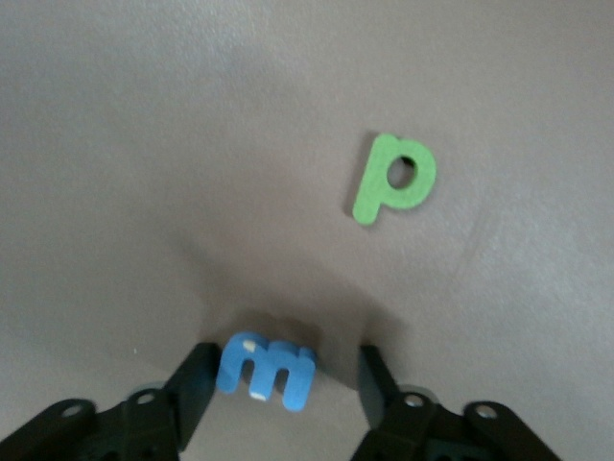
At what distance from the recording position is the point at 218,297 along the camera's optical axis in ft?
0.476

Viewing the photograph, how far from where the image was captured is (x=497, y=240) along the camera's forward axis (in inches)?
5.42

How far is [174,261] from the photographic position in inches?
5.63

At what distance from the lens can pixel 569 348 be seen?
14.4 centimetres

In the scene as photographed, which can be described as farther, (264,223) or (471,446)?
(264,223)

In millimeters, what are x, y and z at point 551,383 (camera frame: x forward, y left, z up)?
(147, -96, -59)

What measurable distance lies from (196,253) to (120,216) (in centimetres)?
3.2

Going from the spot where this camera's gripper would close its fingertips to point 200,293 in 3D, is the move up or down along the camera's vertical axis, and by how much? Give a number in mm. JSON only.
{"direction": "up", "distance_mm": 39}

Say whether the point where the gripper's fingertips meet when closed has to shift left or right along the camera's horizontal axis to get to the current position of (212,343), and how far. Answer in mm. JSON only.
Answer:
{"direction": "left", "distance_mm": 29}

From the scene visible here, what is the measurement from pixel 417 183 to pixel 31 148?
0.142m

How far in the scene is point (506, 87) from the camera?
0.420 ft

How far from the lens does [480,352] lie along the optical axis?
14.6 cm

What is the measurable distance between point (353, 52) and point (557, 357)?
140mm

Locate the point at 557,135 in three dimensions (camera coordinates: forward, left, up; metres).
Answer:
(0.130, -0.088, 0.035)

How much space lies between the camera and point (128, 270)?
5.68 inches

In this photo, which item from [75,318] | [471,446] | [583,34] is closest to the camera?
[471,446]

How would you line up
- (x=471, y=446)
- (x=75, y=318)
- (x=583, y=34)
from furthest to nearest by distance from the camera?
(x=75, y=318)
(x=583, y=34)
(x=471, y=446)

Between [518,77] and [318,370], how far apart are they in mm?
131

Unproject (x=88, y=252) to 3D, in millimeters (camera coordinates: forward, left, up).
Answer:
(143, 86, -7)

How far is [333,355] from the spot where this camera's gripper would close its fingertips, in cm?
2.9

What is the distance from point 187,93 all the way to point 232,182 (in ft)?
0.115

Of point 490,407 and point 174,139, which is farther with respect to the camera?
point 174,139

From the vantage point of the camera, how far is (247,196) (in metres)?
0.138

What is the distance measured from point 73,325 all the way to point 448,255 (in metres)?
0.151

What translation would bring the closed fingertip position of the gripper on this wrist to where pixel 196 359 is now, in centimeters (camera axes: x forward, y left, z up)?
(-2.2, 3.3, 1.4)

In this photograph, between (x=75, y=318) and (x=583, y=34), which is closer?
(x=583, y=34)

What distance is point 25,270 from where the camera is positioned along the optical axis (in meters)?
0.145
